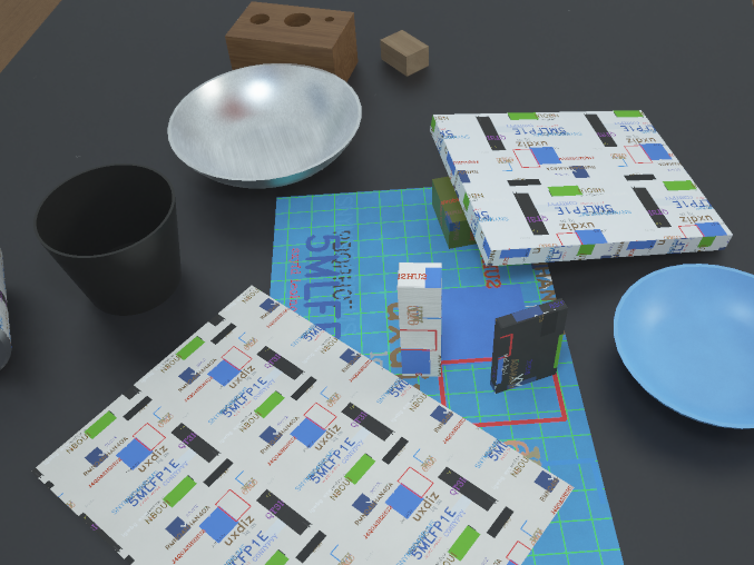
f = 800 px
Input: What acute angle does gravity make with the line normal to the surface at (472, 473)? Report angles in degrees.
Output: 0
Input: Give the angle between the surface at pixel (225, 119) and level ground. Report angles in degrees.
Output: 38
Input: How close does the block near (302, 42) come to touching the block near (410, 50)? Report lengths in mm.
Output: 26
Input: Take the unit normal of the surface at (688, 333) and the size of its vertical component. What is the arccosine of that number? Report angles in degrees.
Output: 0
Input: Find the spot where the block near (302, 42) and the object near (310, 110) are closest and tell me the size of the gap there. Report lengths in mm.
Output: 13
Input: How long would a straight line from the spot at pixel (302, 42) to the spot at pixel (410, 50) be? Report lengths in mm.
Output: 118
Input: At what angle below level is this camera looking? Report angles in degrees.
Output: 48
